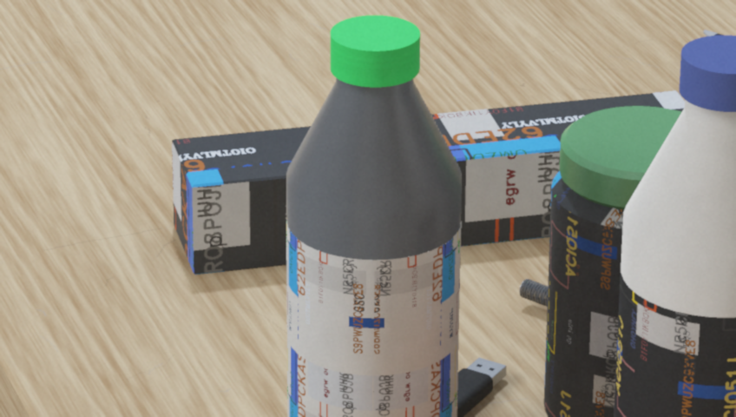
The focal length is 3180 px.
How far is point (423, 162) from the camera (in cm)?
105.9
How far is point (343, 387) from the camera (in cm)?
108.4
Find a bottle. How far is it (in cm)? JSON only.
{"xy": [373, 239], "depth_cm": 105.7}
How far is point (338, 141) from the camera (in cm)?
105.6
